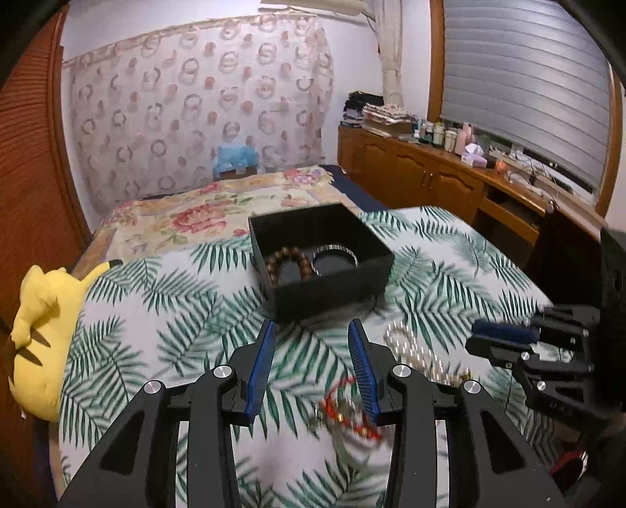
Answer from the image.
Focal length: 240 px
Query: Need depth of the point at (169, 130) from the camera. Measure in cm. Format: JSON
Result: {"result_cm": 145.8}
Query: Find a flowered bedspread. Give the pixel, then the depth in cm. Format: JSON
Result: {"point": [204, 211], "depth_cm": 106.0}
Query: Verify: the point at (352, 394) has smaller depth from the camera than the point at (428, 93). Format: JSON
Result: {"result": true}
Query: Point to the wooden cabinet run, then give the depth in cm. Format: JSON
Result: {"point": [450, 184], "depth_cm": 118.3}
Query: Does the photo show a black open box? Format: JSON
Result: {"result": true}
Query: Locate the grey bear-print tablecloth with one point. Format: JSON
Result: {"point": null}
